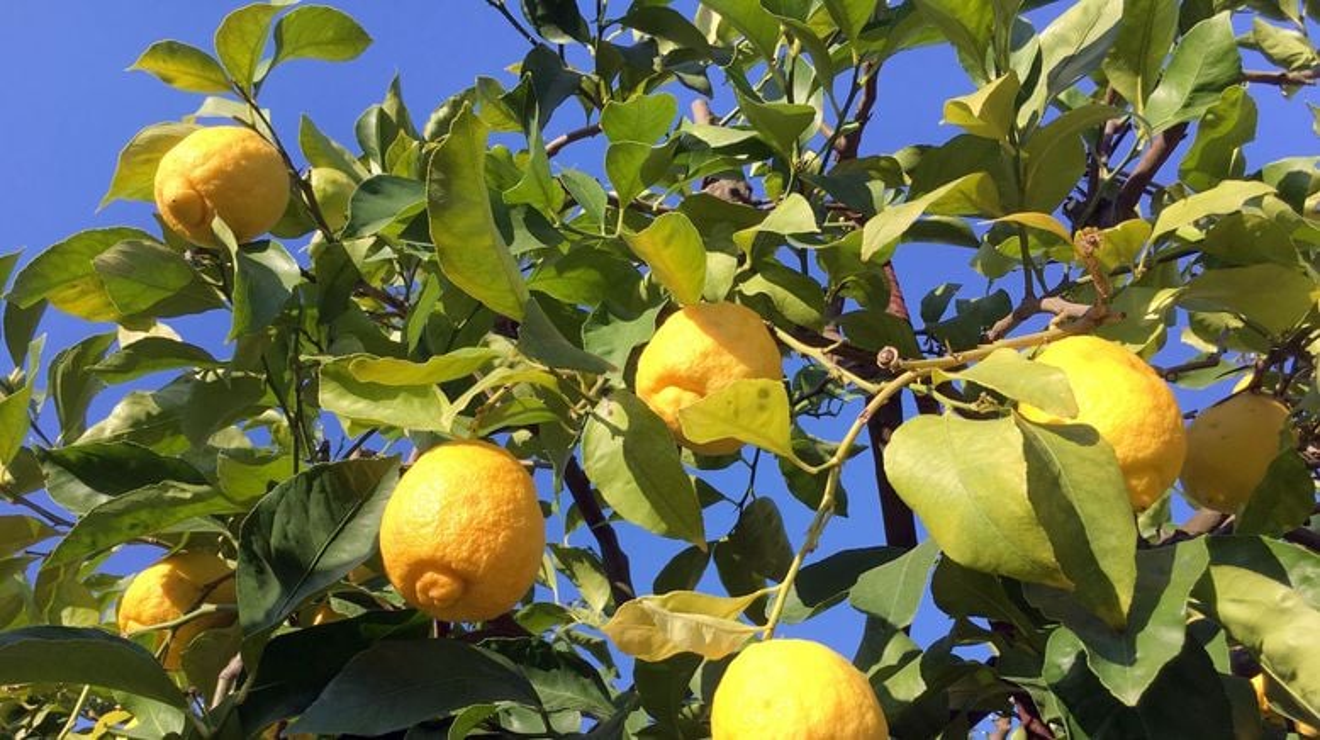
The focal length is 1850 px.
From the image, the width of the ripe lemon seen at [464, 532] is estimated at 0.073 m.
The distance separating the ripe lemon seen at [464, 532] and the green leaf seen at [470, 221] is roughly 0.138 m.
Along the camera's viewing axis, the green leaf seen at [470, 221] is 0.828 m out.
